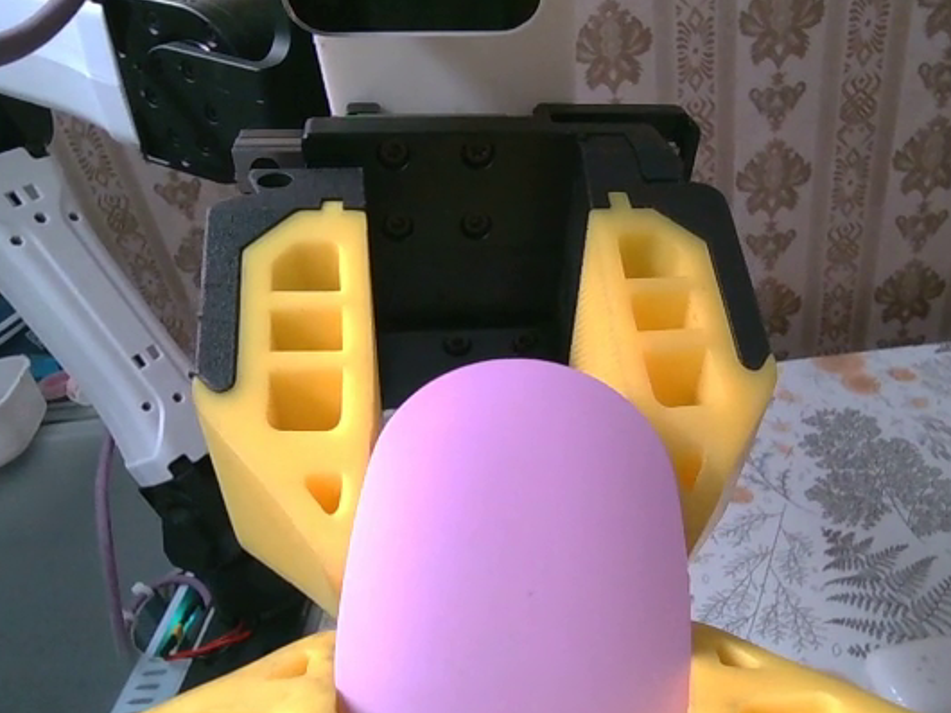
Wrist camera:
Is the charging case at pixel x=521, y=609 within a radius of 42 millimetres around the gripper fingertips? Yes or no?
Yes
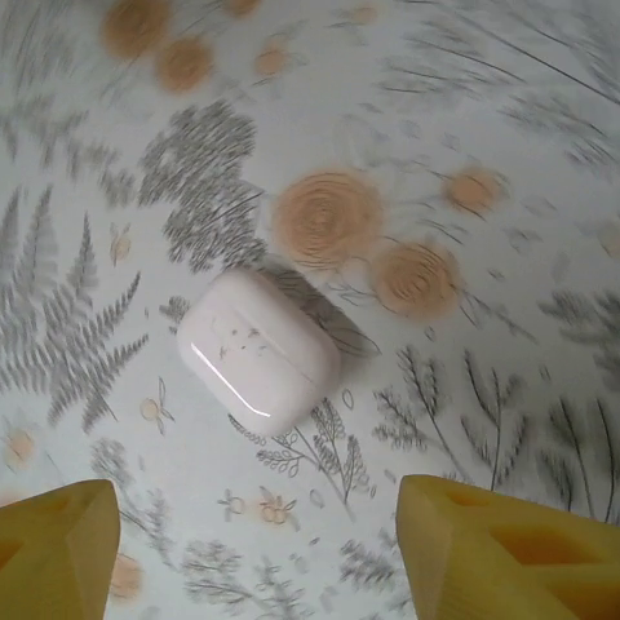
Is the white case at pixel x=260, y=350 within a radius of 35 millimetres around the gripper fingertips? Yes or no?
No
